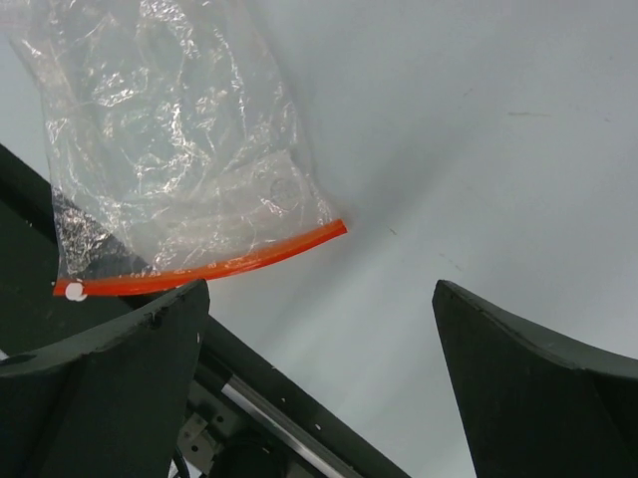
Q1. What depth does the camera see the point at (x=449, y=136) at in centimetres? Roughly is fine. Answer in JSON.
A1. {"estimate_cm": 33}

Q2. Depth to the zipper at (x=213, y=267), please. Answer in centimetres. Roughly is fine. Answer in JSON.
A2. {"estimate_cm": 31}

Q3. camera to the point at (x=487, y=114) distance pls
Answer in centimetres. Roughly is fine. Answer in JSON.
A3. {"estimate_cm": 33}

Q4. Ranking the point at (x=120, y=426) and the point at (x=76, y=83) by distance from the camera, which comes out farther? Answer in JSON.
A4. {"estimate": "point at (x=76, y=83)"}

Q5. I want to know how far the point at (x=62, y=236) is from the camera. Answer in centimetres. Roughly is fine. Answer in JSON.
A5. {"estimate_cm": 36}

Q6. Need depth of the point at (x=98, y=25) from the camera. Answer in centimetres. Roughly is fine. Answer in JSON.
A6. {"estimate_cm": 34}

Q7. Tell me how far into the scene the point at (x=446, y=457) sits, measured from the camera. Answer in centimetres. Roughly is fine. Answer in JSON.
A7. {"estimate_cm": 37}

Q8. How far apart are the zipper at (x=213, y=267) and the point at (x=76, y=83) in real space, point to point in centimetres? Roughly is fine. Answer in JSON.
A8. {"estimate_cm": 21}

